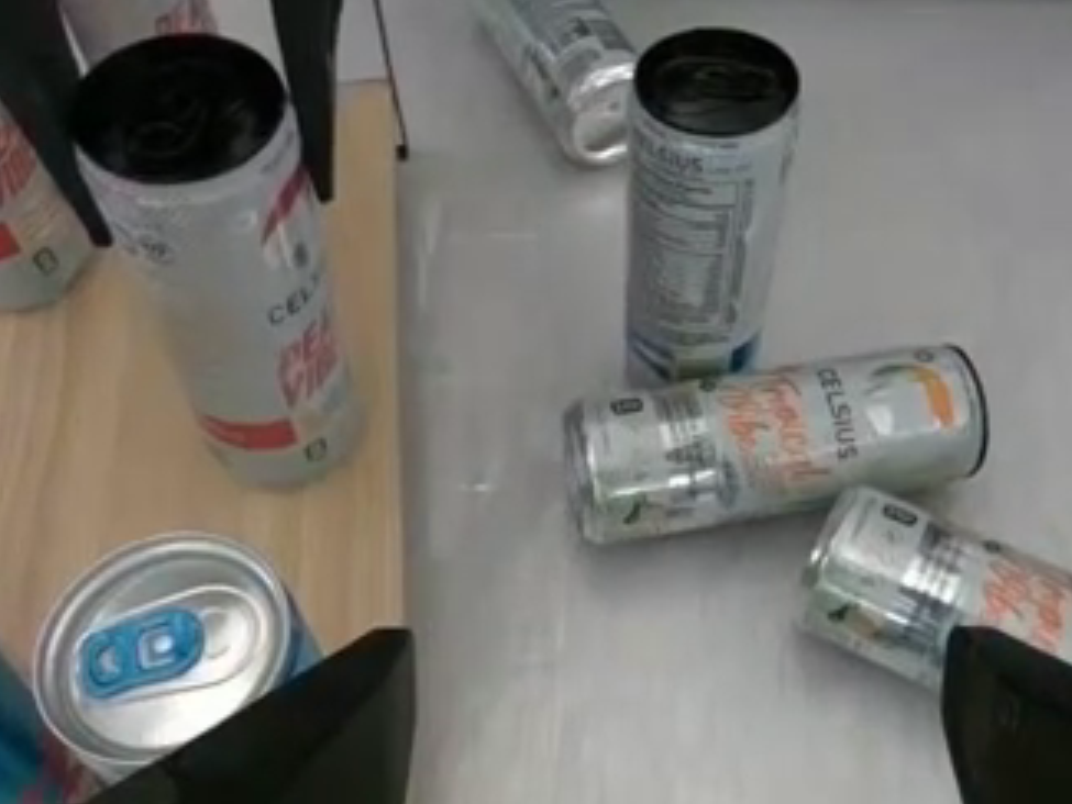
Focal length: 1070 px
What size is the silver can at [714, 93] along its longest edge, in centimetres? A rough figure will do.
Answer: Approximately 13cm
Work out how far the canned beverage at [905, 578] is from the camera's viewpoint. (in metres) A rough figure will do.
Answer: Approximately 0.35m
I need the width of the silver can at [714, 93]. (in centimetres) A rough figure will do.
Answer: Approximately 5cm
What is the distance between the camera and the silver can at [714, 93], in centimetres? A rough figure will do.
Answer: Approximately 34cm
